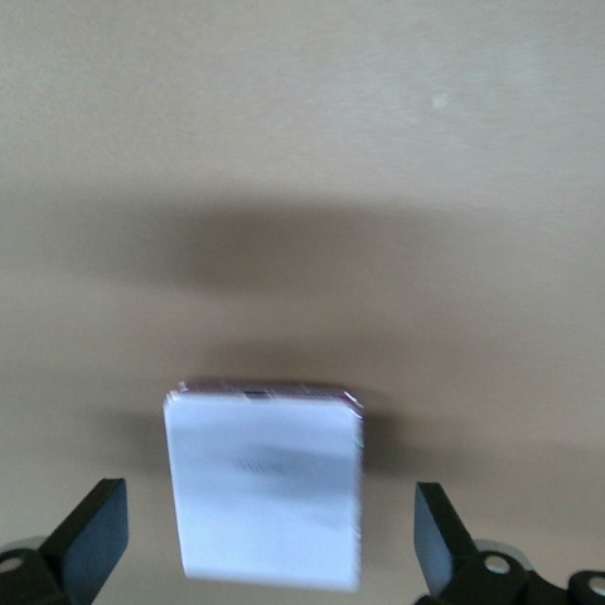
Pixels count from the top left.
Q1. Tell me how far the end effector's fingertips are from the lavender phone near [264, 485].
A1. 0.9in

